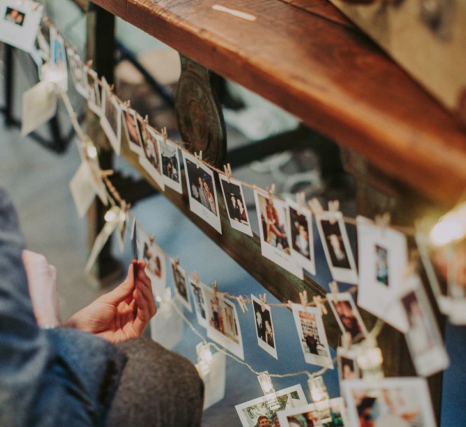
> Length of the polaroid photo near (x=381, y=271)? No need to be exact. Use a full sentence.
The object referred to as the polaroid photo near (x=381, y=271) is roughly 5 in long.
